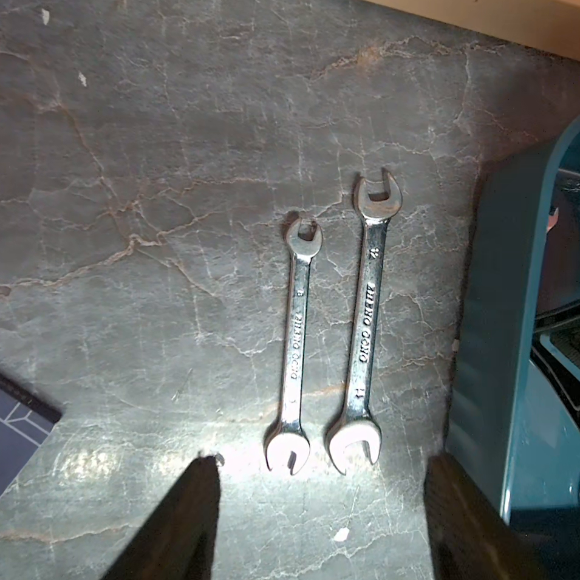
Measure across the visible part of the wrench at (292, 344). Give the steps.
Real size: about 12.1 cm
Endpoints: (286, 467), (299, 218)
Apparent size = sqrt((299 - 286)^2 + (467 - 218)^2) = 249 px
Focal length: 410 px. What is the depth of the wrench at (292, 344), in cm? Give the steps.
Depth = focal length * real size / apparent size = 410 * 12.1 / 249 = 19.9 cm
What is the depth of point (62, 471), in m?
0.187
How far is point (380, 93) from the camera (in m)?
0.226
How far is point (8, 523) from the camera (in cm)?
18.1
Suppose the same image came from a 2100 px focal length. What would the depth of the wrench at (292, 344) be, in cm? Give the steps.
Depth = focal length * real size / apparent size = 2100 * 12.1 / 249 = 102.0 cm
